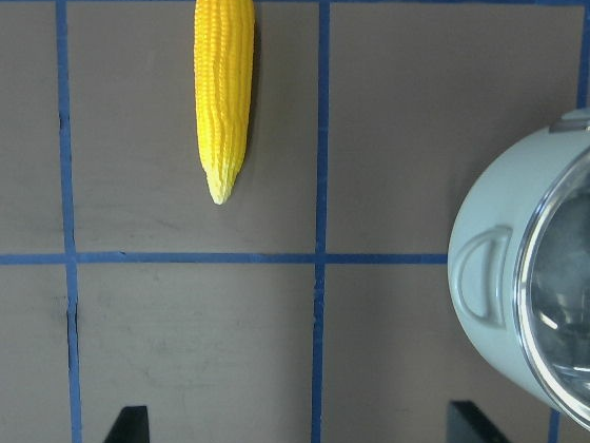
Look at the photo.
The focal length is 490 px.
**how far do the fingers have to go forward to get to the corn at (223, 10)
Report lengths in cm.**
26.1cm ahead.

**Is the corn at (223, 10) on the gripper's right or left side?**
Should be left.

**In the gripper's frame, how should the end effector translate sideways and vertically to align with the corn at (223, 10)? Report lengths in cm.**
Go 3.9cm left and 21.8cm up.

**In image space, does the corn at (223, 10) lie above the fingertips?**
Yes.

